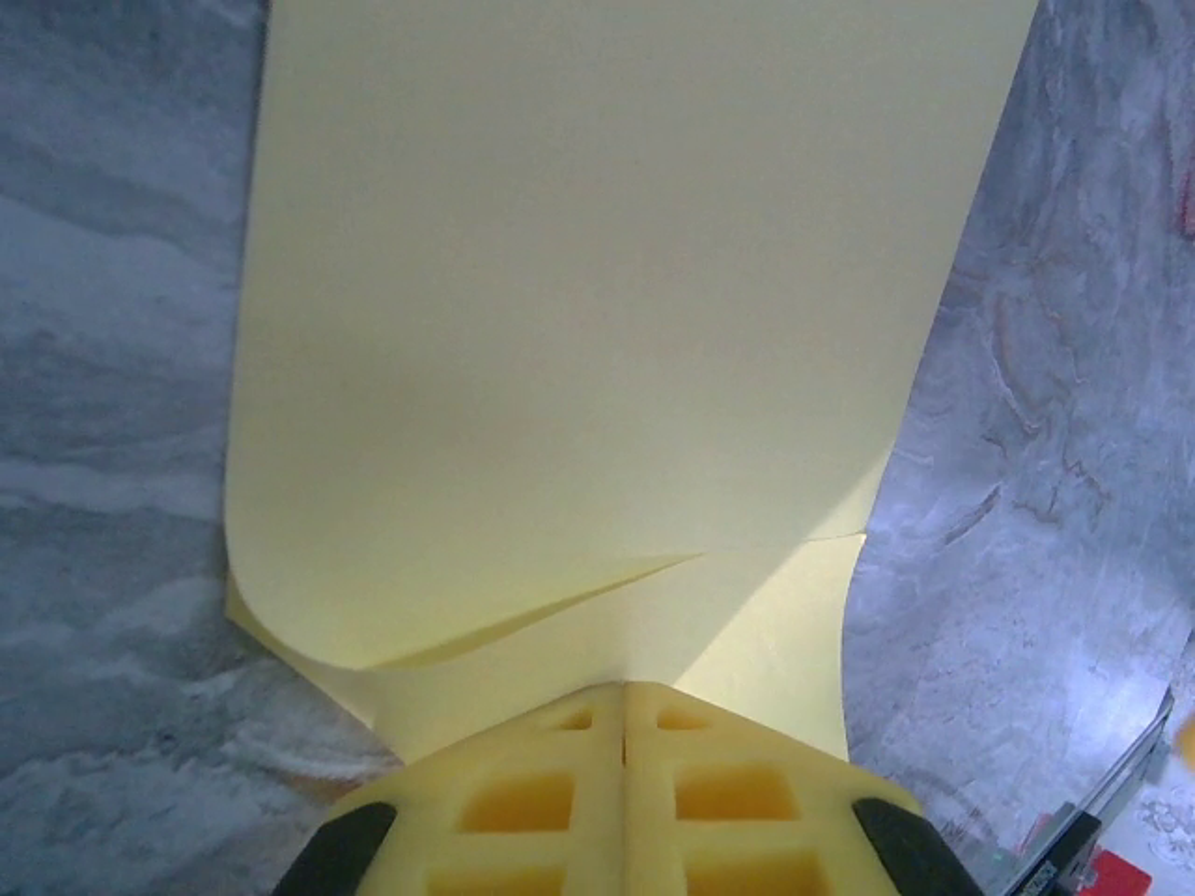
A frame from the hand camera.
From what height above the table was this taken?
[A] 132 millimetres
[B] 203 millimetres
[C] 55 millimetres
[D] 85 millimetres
C
